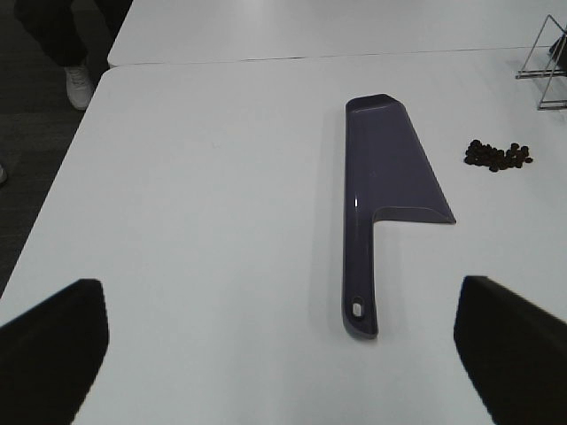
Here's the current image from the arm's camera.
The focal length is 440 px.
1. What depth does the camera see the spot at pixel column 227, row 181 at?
It's roughly 51.1 cm from the lens.
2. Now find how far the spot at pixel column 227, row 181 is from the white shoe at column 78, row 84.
~152.3 cm
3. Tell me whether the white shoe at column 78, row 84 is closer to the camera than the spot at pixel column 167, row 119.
no
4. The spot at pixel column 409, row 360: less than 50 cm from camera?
yes
